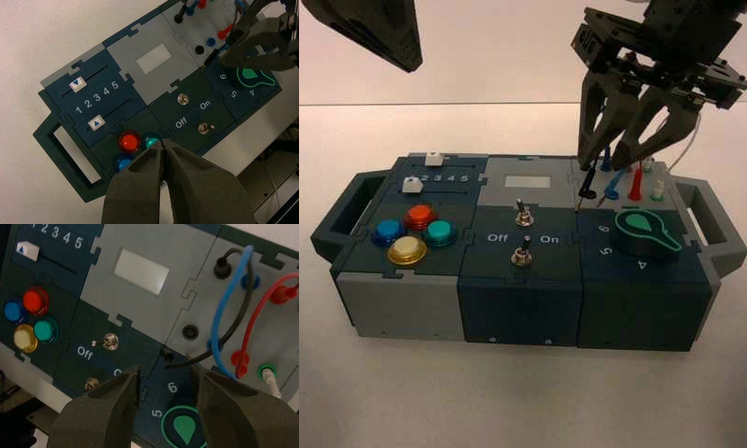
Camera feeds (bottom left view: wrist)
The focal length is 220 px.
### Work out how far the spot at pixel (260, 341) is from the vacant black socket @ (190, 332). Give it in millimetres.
56

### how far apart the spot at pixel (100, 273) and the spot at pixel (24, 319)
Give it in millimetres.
113

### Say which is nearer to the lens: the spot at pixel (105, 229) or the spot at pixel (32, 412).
spot at pixel (105, 229)

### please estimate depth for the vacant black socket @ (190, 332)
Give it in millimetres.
188

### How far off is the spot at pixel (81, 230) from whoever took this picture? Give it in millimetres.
209

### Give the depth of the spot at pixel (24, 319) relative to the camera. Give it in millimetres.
251

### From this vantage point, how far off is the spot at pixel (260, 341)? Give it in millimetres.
171

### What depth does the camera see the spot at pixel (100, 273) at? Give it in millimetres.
210

